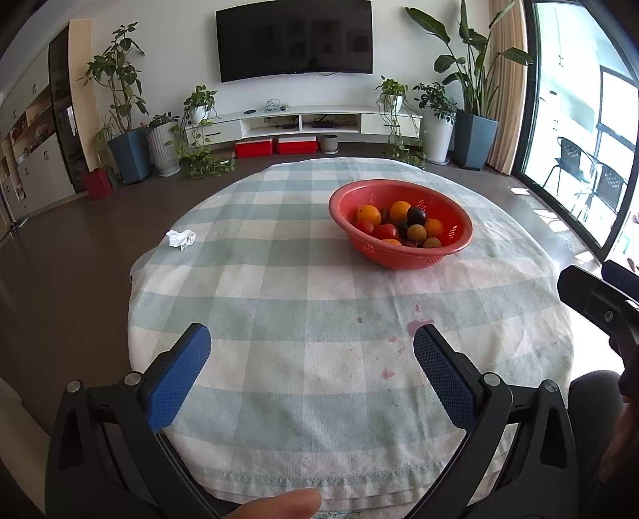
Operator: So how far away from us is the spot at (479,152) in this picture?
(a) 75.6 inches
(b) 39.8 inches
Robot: (a) 75.6 inches
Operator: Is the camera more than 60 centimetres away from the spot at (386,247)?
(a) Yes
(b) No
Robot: (b) No
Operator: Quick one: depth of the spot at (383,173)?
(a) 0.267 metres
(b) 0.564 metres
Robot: (b) 0.564 metres
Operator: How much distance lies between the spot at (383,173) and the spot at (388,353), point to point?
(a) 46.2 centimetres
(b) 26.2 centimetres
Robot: (a) 46.2 centimetres
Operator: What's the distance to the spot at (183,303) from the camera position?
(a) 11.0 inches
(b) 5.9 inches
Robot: (a) 11.0 inches
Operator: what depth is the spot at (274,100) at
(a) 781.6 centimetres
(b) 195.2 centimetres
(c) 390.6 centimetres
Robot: (b) 195.2 centimetres
